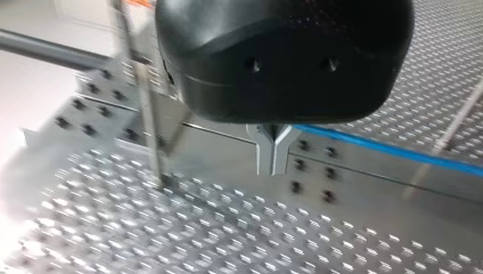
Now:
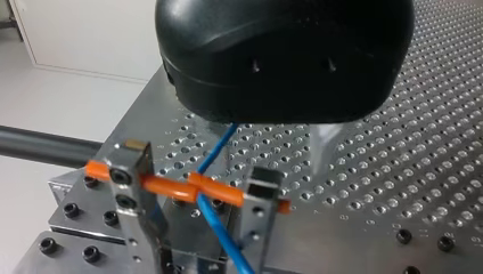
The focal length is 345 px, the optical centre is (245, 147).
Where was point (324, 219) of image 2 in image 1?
hidden
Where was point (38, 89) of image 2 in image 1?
[64, 39]
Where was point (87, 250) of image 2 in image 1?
[100, 108]
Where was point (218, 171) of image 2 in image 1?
hidden
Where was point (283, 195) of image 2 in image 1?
hidden
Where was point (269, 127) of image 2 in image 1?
hidden
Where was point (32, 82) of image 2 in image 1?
[60, 32]
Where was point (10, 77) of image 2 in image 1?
[40, 25]
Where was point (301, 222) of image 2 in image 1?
hidden
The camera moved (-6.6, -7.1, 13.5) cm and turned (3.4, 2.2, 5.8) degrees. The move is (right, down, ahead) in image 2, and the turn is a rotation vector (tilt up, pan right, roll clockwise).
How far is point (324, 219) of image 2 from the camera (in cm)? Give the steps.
Same point in image 1: hidden, so can't triangulate
Estimated depth ≈ 26.7 cm
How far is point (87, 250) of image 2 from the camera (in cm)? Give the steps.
Same point in image 1: (100, 108)
Lens distortion: small
With the camera's turn undone = (100, 108) rotated by (-3.4, -2.2, -5.8) degrees = (83, 144)
Shift in y = 144 - 250 = -106 px
Pixels from centre = 144 - 147 = -3 px
Depth = (focal length × move down - pixels from centre × move ahead) / shift = (345 × (-7.1) - (-3) × 13.5) / (-106) = (-2449.5 - (-40.5)) / (-106) = -2409 / (-106) = 22.7 cm
